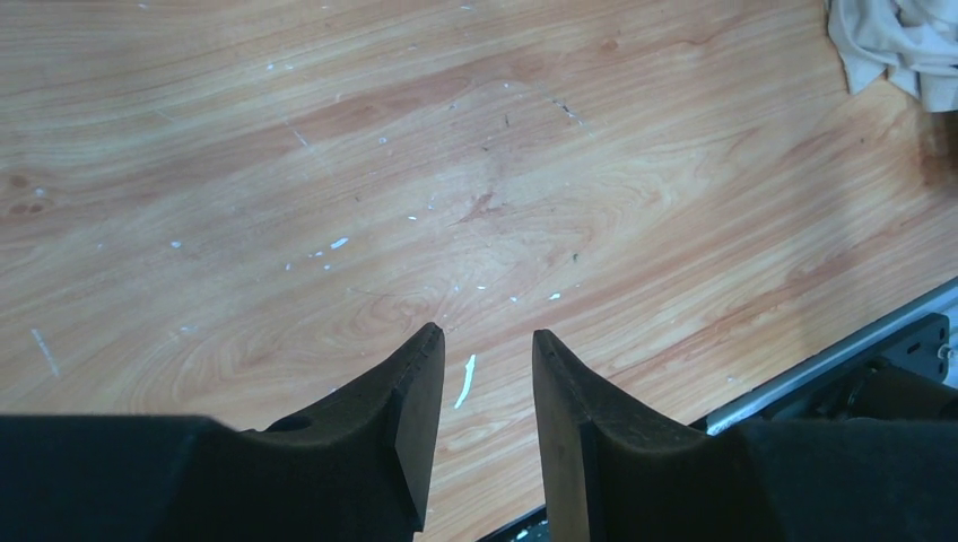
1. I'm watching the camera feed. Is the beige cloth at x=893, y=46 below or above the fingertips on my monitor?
Above.
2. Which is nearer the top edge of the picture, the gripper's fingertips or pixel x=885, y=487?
The gripper's fingertips.
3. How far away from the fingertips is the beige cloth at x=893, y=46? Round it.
0.33m.
